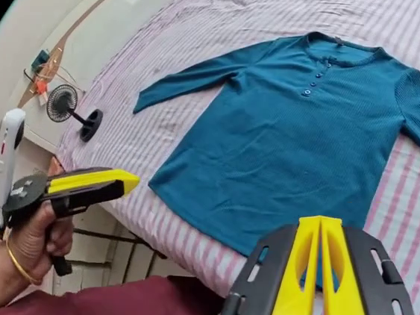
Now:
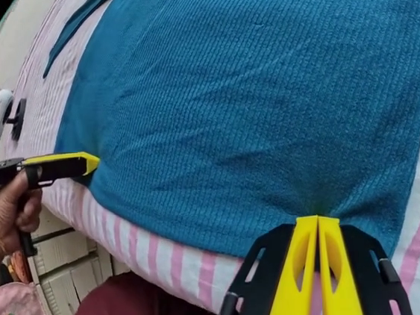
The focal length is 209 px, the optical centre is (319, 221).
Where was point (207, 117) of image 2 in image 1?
[289, 207]
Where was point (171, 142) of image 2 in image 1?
[269, 213]
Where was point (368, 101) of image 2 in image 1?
[352, 213]
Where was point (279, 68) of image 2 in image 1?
[321, 195]
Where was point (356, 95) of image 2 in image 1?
[348, 211]
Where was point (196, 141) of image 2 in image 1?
[282, 216]
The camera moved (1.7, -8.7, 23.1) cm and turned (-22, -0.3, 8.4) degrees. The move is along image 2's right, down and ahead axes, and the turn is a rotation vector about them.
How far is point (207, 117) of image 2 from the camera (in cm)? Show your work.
Match in image 1: (289, 207)
Lens distortion: too large to triangulate
Depth ≈ 14.0 cm
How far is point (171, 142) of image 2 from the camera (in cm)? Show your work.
Match in image 1: (269, 213)
Lens distortion: too large to triangulate
Depth ≈ 14.4 cm
